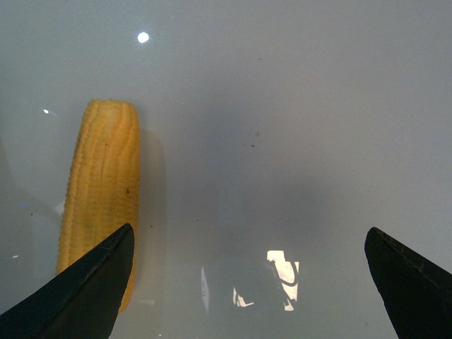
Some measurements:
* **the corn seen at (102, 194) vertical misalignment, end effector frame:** Down: 38 millimeters.
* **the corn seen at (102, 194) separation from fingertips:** 128 millimeters.
